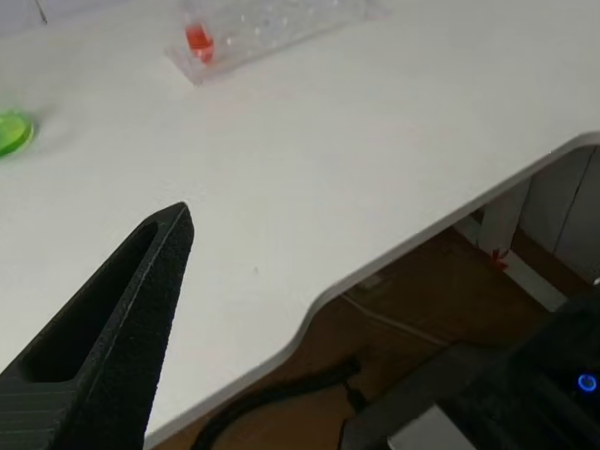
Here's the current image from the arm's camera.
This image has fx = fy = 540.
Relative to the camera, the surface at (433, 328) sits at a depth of 1173 mm.
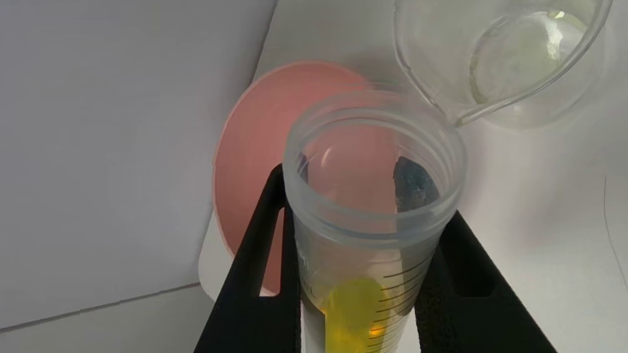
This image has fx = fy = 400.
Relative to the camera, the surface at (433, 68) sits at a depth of 275 mm.
